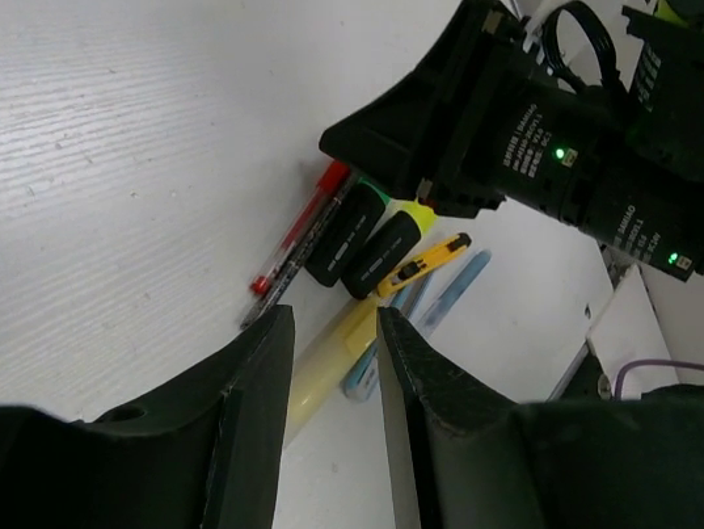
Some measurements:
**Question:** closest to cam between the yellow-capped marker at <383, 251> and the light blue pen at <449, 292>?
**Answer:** yellow-capped marker

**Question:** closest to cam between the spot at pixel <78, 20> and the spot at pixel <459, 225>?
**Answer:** spot at pixel <78, 20>

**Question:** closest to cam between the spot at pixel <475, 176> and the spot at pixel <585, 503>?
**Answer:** spot at pixel <585, 503>

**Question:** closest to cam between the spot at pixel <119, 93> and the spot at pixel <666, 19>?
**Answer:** spot at pixel <666, 19>

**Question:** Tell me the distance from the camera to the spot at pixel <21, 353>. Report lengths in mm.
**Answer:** 214

